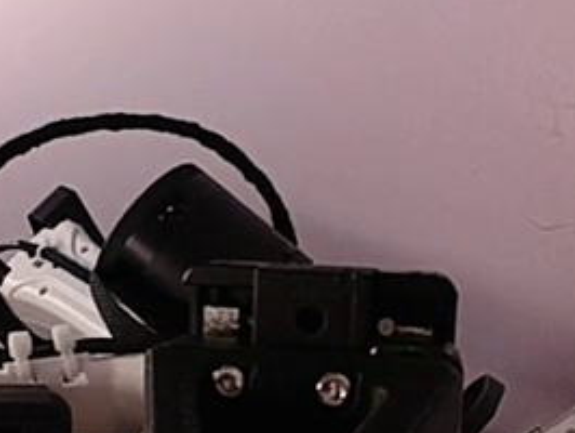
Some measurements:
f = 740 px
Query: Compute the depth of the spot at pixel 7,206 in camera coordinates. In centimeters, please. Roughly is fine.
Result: ~65 centimeters
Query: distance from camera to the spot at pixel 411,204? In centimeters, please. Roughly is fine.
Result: ~64 centimeters
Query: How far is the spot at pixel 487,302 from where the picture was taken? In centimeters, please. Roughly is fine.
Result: ~66 centimeters
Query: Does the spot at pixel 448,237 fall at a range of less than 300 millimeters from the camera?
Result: No
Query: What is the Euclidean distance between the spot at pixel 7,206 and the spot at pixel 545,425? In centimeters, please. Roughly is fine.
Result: ~54 centimeters
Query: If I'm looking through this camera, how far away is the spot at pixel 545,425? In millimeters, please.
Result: ~626 millimeters
